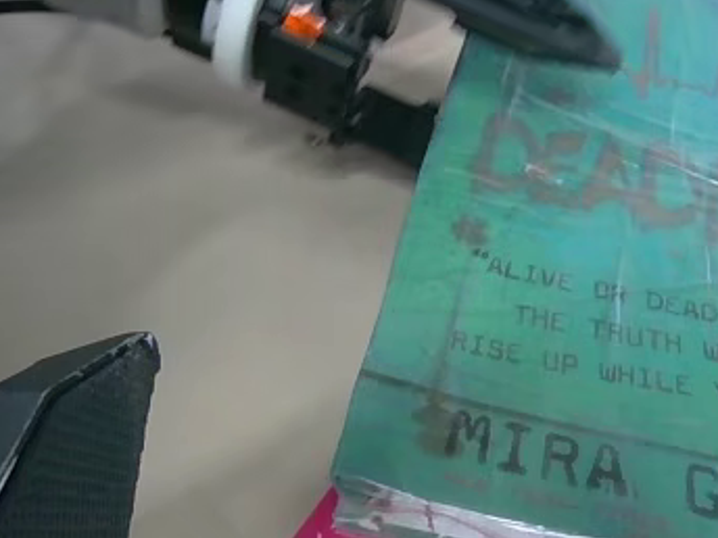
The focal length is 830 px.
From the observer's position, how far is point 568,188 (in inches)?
8.83

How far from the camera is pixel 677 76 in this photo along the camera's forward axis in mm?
255

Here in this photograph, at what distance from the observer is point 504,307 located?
7.80 inches

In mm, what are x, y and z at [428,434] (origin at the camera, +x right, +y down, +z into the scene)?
(15, 36, 181)

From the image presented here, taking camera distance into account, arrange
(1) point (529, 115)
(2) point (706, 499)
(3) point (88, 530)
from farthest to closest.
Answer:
(1) point (529, 115) > (2) point (706, 499) > (3) point (88, 530)

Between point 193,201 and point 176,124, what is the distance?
0.129 feet

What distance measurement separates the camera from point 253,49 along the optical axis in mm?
255

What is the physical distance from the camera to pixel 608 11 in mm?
275

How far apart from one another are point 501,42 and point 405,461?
138 millimetres

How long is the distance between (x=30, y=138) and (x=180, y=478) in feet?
0.470

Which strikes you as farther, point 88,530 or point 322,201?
point 322,201

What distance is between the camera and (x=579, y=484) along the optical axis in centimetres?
17.6

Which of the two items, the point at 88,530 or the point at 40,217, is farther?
the point at 40,217

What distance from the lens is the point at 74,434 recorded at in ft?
0.250

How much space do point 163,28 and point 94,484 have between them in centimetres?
22.0

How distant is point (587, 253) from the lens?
210 millimetres

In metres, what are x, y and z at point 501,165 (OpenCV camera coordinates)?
(0.040, -0.029, 0.228)

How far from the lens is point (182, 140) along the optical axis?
0.993 ft

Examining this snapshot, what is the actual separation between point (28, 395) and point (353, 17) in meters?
0.197

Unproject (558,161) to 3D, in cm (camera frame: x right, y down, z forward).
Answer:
(5.6, -3.0, 23.0)

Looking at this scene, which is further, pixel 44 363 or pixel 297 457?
pixel 297 457

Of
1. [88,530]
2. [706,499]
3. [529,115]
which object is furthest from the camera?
[529,115]
